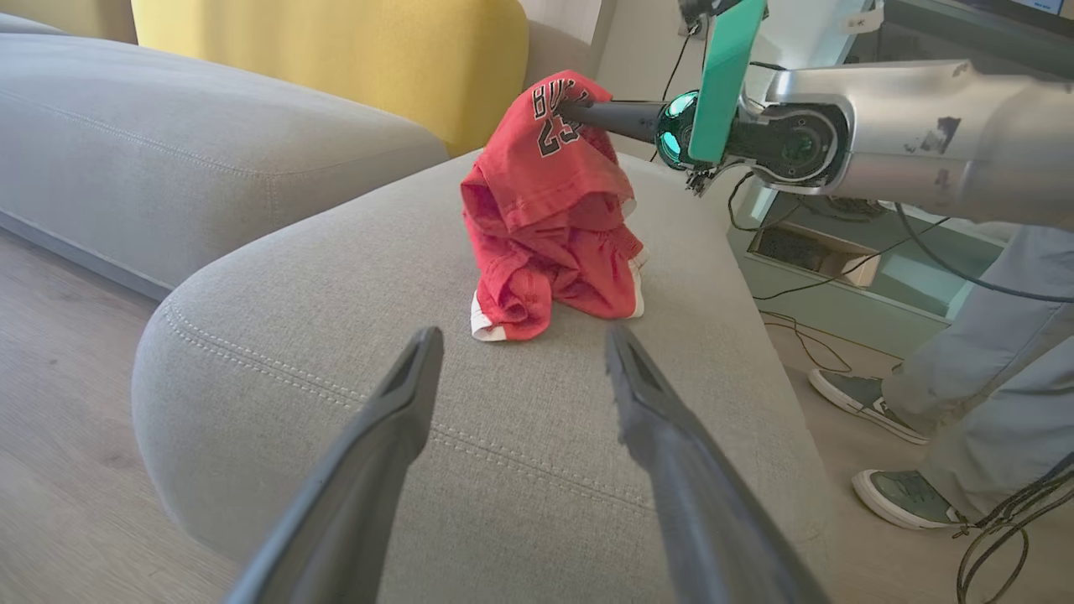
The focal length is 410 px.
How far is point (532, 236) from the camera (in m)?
0.303
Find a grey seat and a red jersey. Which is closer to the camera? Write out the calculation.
Grey seat: at (335, 276), depth: about 32.5 cm
Red jersey: at (545, 209), depth: about 28.8 cm
Depths: 28.8 < 32.5
Closer to the camera: red jersey
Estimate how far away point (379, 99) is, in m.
0.972
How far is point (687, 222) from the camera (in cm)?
63.7
